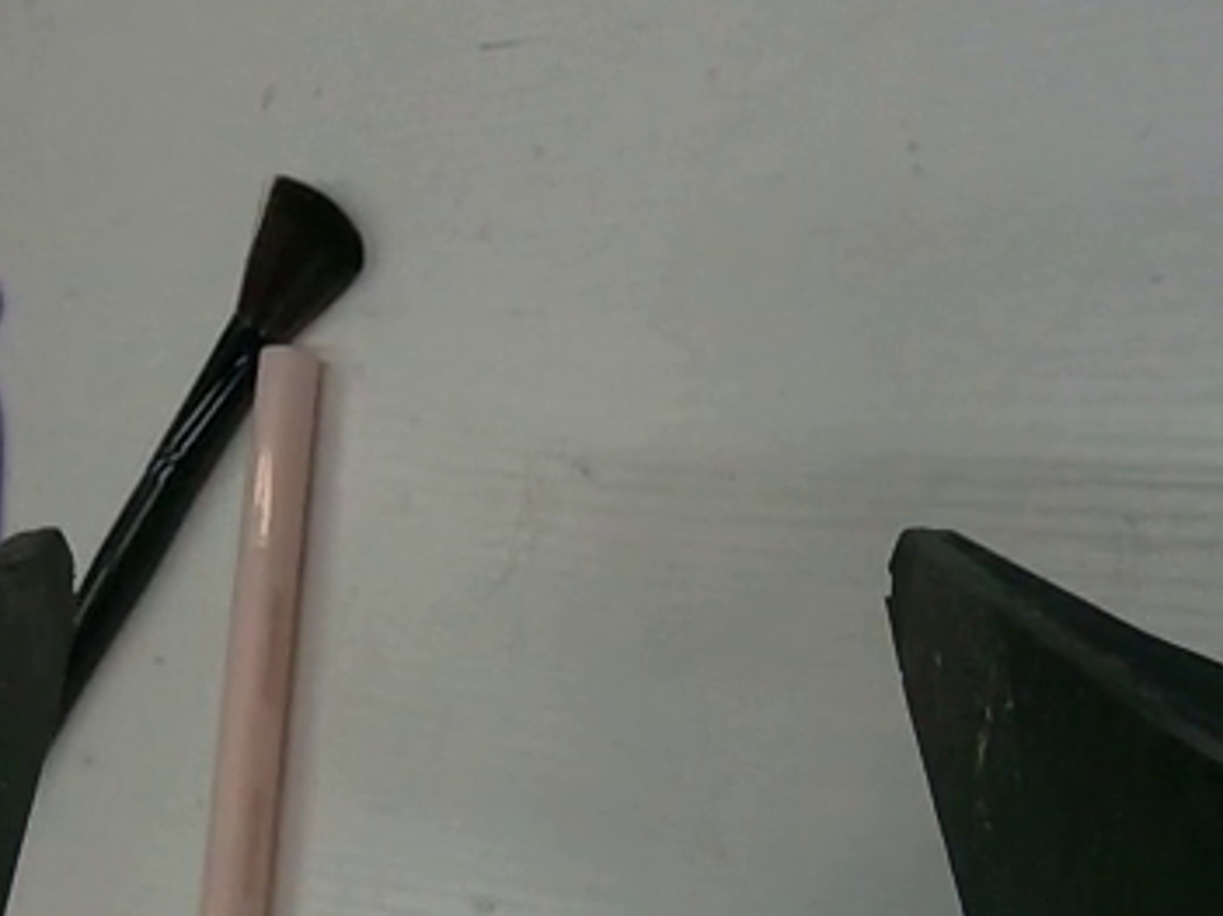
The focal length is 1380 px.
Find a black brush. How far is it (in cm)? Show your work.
Pixel: (308, 255)
Opposite edges: (125, 623), (329, 200)
Apparent span = sqrt((329 - 125)^2 + (623 - 200)^2) = 470 px
Physical span ≈ 10.5 cm
Depth = focal length * physical span / apparent span = 1380 * 10.5 / 470 = 30.8 cm
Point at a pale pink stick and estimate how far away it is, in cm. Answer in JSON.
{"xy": [270, 583], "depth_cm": 28.0}
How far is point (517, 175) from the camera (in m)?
0.287
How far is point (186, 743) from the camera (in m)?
0.290
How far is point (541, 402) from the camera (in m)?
0.270
